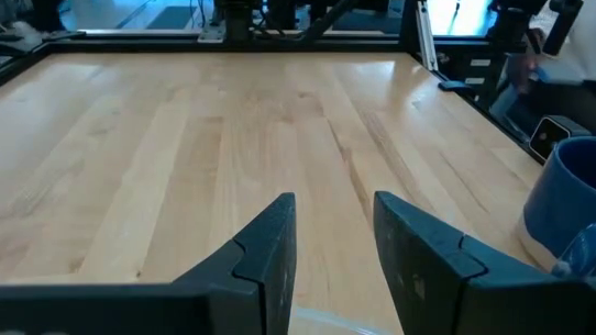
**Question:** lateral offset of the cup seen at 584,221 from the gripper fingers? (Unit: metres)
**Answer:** right 0.181

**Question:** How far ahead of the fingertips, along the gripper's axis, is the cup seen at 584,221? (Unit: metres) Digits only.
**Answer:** 0.109

